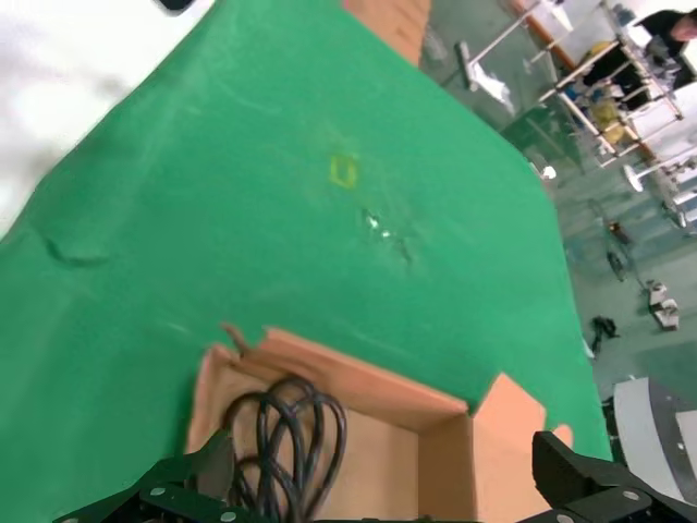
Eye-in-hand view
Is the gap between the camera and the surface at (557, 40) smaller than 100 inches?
No
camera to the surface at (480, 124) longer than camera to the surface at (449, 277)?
Yes
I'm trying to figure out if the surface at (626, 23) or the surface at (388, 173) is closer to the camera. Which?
When the surface at (626, 23) and the surface at (388, 173) are compared by distance to the camera, the closer is the surface at (388, 173).
